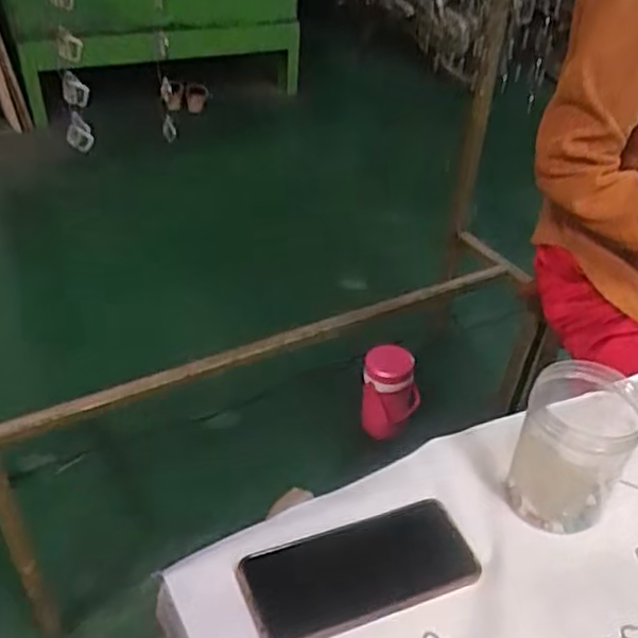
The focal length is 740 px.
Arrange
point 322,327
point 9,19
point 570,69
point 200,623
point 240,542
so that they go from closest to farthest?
1. point 200,623
2. point 240,542
3. point 570,69
4. point 322,327
5. point 9,19

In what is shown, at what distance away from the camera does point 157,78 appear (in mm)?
2450

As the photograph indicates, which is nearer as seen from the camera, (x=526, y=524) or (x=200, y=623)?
(x=200, y=623)

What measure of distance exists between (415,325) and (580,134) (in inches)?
32.66

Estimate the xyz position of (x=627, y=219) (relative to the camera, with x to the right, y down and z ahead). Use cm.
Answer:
(38.4, -12.3, 90.3)

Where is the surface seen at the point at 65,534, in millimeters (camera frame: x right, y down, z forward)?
(-500, 430, 1485)

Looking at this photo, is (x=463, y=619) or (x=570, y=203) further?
(x=570, y=203)

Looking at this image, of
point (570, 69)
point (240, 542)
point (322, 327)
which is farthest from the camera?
point (322, 327)

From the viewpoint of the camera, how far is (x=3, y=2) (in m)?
2.256

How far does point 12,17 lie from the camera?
2.271m

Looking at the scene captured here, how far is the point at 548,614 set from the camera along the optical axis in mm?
521

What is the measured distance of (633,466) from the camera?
634mm

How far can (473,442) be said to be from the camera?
63.4cm

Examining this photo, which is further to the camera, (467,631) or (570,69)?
(570,69)

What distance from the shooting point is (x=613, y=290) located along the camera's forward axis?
0.991 meters

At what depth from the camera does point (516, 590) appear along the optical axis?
1.760 feet

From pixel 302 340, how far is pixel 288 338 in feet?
0.104

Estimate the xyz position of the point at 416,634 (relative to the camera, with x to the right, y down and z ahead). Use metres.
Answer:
(0.069, 0.223, 0.501)

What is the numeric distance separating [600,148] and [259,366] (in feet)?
3.346

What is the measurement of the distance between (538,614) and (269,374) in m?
1.250

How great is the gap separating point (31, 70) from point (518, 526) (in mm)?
2320

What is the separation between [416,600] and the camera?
1.702 ft

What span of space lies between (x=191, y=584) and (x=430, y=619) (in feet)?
0.571
